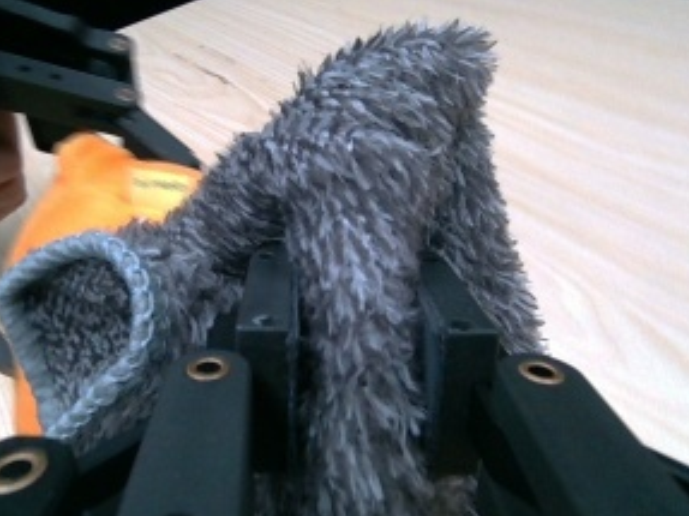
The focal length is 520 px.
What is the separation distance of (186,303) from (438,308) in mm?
43

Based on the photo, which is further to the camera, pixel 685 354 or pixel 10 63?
pixel 685 354

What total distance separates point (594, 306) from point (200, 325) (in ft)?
0.639

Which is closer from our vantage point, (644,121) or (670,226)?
(670,226)

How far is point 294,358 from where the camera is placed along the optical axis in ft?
0.241

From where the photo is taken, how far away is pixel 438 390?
0.243 feet

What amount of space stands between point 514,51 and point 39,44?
34.2 cm

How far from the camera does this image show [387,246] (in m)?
0.083

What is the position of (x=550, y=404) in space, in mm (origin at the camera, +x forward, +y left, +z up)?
(64, -24, -17)

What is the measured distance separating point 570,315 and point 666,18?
326 millimetres

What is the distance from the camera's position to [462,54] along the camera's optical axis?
0.307 feet

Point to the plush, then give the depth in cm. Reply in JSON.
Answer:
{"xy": [85, 195], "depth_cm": 12.6}

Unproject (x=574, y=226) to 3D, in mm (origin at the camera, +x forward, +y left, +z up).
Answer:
(268, -112, 16)

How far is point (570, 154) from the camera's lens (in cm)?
30.9

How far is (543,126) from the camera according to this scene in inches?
13.07

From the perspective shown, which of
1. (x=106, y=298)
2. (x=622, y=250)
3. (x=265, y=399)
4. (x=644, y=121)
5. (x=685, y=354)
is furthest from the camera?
(x=644, y=121)

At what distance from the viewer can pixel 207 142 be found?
0.345 meters

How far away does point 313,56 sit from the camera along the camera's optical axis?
42.8 centimetres
